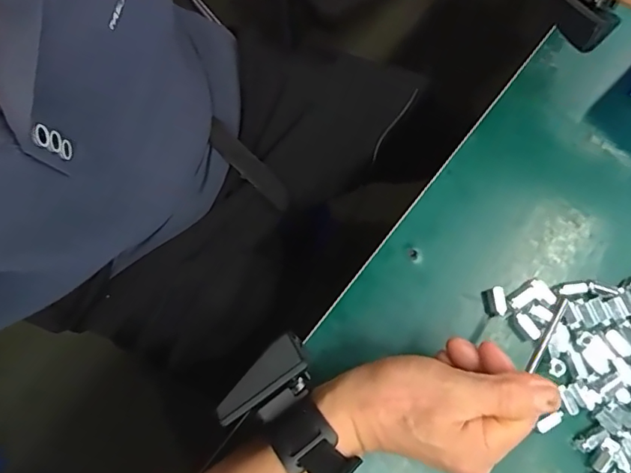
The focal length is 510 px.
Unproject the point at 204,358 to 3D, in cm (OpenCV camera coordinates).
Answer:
(-11.4, 12.7, 52.6)

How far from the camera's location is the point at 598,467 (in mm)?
355

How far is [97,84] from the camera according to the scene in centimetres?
30.3

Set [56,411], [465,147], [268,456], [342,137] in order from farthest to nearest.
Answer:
[56,411]
[342,137]
[465,147]
[268,456]

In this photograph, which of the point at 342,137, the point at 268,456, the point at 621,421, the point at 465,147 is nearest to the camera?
the point at 268,456

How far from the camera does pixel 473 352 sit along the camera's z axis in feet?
1.06

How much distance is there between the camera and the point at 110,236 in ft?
1.24

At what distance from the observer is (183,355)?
20.49 inches

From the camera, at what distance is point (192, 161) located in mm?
500

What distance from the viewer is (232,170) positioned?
0.54 metres

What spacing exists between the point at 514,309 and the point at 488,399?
110 millimetres

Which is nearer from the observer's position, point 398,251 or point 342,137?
point 398,251

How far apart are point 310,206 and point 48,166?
408mm

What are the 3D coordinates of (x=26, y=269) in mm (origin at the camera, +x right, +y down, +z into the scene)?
(-160, 18, 282)

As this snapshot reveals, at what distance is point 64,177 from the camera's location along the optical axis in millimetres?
295

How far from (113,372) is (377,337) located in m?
0.76

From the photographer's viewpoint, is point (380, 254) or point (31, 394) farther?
point (31, 394)

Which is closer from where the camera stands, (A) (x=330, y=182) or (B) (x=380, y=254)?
(B) (x=380, y=254)

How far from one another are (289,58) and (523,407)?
47.2cm

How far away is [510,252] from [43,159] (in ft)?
1.07

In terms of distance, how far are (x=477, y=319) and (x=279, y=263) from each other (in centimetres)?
27.1

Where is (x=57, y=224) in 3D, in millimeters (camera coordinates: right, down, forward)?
(-150, -7, 297)

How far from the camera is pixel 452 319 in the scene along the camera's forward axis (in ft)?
1.27
